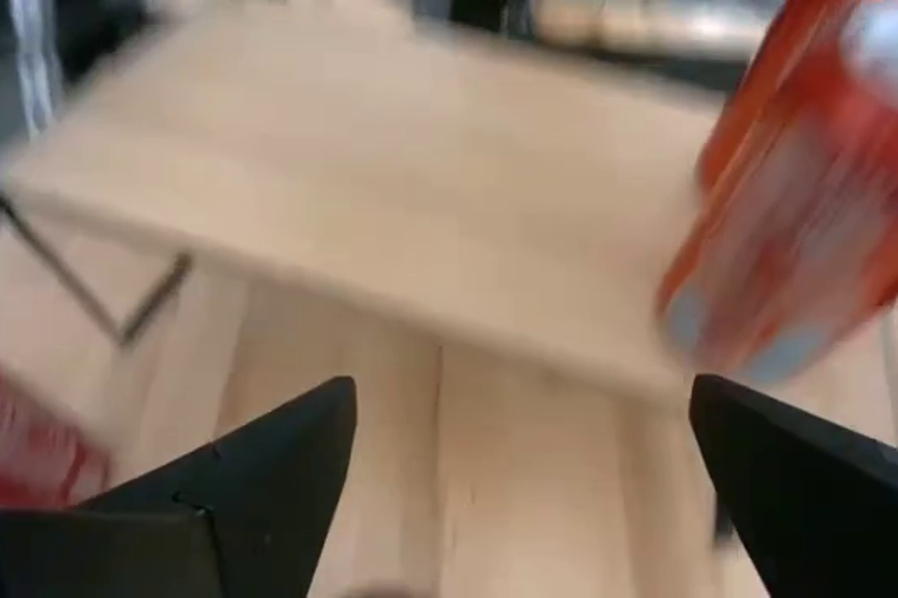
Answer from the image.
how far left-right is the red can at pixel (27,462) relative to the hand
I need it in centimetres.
left by 21.8 cm
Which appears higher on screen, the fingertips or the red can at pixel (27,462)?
the fingertips
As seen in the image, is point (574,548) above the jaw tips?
no
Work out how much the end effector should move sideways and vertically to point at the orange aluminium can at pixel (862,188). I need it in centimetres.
right by 8.3 cm, then up by 3.5 cm
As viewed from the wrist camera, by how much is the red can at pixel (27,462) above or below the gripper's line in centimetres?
down by 10.0 cm
